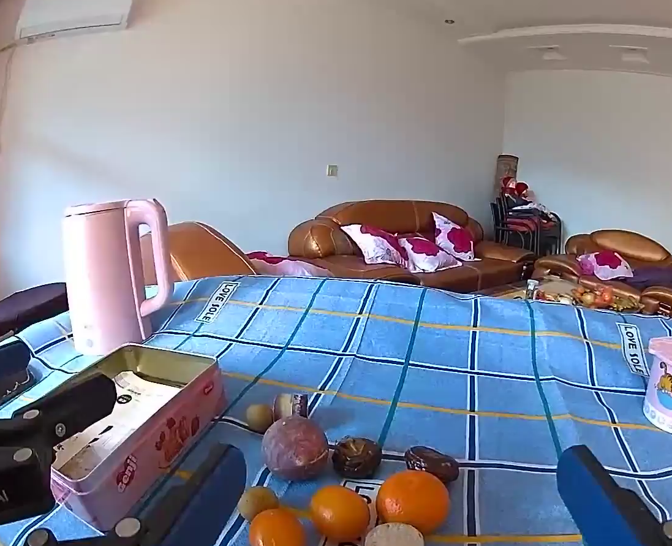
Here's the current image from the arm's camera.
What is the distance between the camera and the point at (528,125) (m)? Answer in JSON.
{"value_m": 4.02}

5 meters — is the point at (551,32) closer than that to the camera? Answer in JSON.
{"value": true}

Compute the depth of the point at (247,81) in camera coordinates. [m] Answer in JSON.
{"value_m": 2.43}

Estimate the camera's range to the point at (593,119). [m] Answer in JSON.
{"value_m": 3.33}

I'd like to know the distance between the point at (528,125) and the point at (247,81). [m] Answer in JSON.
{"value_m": 3.41}

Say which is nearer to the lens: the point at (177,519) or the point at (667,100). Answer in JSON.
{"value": "point at (177,519)"}

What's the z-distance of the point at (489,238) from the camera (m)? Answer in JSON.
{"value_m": 4.14}

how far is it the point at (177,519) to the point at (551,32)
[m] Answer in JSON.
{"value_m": 4.23}

